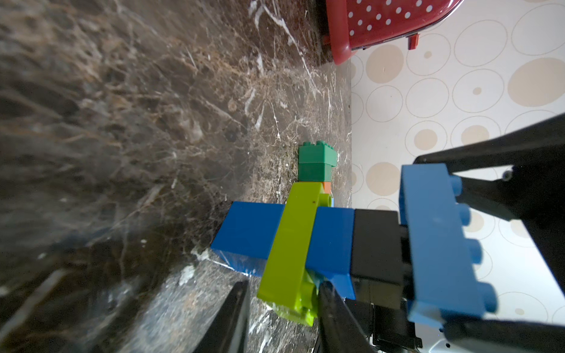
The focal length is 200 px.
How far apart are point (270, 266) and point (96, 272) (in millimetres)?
65

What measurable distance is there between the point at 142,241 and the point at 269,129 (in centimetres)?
12.3

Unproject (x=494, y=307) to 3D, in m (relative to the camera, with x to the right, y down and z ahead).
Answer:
(0.071, 0.041, 0.068)

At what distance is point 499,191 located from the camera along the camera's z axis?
12.3cm

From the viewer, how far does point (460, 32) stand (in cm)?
55.1

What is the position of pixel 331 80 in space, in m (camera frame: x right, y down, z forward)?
(0.095, -0.174, 0.391)

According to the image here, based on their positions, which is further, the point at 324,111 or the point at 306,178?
the point at 324,111

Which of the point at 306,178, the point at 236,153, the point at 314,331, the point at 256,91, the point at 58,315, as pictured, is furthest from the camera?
the point at 314,331

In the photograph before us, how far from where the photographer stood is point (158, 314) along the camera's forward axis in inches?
3.54

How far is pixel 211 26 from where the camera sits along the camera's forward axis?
117 mm

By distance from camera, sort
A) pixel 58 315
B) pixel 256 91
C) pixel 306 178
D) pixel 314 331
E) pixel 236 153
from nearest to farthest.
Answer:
pixel 58 315
pixel 236 153
pixel 256 91
pixel 306 178
pixel 314 331

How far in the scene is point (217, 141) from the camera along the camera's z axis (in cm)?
12.2

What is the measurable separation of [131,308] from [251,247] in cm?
5.4

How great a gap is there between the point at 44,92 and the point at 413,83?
755 mm

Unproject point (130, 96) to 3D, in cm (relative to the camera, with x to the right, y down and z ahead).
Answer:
(-6.0, -3.0, 7.9)

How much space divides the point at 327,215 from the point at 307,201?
14 millimetres

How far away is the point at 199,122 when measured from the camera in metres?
0.11

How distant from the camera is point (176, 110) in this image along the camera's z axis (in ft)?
0.32

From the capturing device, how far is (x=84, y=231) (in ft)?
0.22

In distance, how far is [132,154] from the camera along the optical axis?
3.16 inches

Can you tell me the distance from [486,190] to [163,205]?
7.15 inches

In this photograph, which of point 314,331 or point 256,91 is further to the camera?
point 314,331
